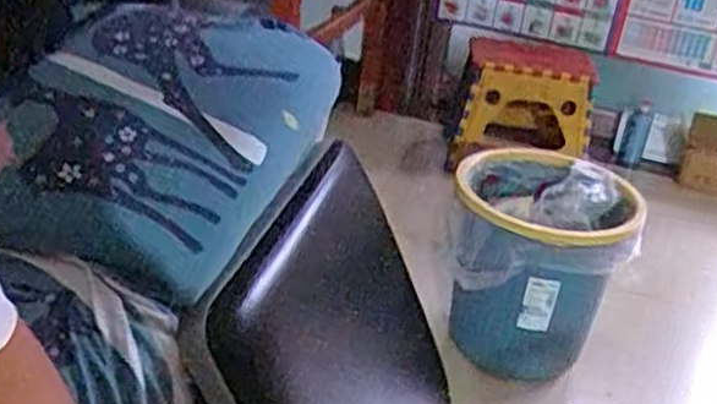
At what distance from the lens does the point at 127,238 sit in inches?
27.49

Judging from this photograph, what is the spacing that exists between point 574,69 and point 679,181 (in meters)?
0.425

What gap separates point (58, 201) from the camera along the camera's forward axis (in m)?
0.704

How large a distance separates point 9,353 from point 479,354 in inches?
39.03

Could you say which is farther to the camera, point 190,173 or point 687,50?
point 687,50

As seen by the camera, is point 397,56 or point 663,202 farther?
point 397,56

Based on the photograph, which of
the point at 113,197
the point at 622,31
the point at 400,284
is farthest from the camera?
the point at 622,31

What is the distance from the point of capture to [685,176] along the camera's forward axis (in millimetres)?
2017

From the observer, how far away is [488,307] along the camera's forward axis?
1209 millimetres

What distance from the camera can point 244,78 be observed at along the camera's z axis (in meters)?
0.821

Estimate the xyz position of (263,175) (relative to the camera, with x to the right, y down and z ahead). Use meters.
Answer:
(-0.083, -0.023, 0.752)

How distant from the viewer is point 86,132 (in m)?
0.733

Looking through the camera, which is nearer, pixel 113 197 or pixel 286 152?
pixel 113 197

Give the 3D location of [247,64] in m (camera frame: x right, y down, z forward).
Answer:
(-0.108, -0.134, 0.841)

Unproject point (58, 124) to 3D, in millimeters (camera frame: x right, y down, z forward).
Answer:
(-254, -66, 736)

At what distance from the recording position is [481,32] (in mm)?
2274

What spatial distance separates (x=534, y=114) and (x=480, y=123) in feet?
0.444

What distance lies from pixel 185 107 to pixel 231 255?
0.481ft

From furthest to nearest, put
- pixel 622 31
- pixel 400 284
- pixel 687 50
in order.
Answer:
pixel 622 31, pixel 687 50, pixel 400 284

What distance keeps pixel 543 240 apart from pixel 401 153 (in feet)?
3.442

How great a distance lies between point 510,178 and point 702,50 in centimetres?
80.5

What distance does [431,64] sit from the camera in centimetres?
234.3

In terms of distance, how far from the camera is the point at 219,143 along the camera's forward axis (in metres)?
0.751
